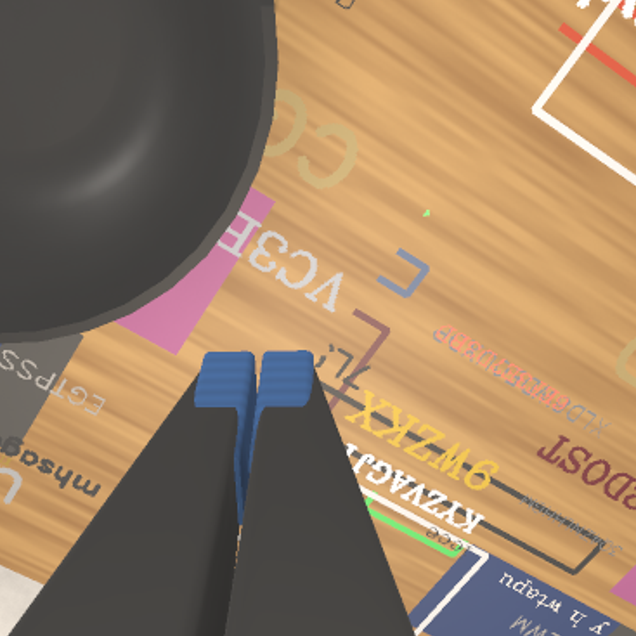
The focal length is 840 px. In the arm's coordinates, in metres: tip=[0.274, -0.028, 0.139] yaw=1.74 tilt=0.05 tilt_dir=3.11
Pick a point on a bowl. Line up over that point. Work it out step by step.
Bowl: at (14, 99)
Where the gripper would land: (287, 168)
Gap right in the picture ≈ -0.072 m
Gap up in the picture ≈ 0.022 m
Picture right, in the arm's axes = (cos(yaw), sin(yaw)) = (cos(1.74), sin(1.74)) = (-0.168, 0.986)
Picture up, in the arm's axes = (-sin(yaw), cos(yaw)) = (-0.986, -0.168)
Move = gap right × picture right + gap up × picture up = -0.072 × (-0.168, 0.986) + 0.022 × (-0.986, -0.168) = (-0.010, -0.075) m
Target = tip + move = (0.274, -0.028) + (-0.010, -0.075) = (0.264, -0.103) m
Distance to move = √((-0.010)² + (-0.075)²) = 0.076 m
Lined up already (within 0.02 m)? 0.076 ≥ 0.02, so no
